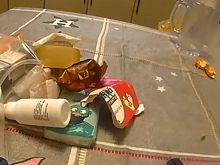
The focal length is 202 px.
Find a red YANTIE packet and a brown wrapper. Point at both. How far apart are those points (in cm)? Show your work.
Red YANTIE packet: pixel (120, 102), depth ≈ 24.5 cm
Brown wrapper: pixel (78, 74), depth ≈ 24.3 cm
Gap across the image ≈ 6.0 cm
Depth gap = 24.5 − 24.3 = 0.2 cm
Distance = √(gap across the image² + depth gap²) = √(6.0² + 0.2²) = 6.0 cm
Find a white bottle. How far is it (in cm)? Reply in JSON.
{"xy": [38, 112], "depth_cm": 20.3}
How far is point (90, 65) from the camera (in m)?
0.245
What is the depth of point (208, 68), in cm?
42.6
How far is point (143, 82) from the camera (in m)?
0.348
